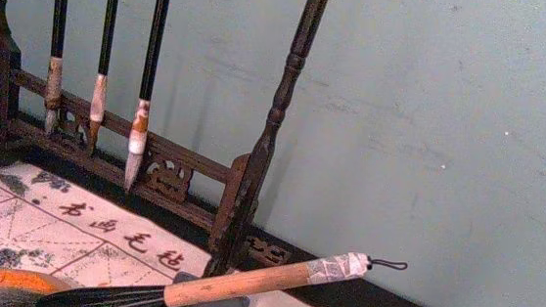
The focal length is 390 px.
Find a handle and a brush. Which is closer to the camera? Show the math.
Handle: pixel (350, 265), depth ≈ 21.0 cm
Brush: pixel (138, 138), depth ≈ 30.3 cm
Depths: 21.0 < 30.3
Answer: handle
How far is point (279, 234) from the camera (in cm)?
46.3
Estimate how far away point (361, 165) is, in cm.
40.6
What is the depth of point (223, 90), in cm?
41.9
